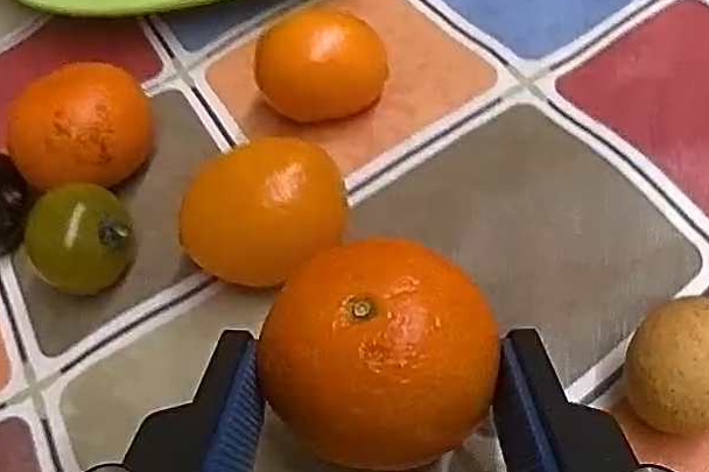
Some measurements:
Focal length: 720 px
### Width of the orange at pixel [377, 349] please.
Just about 0.038 m.

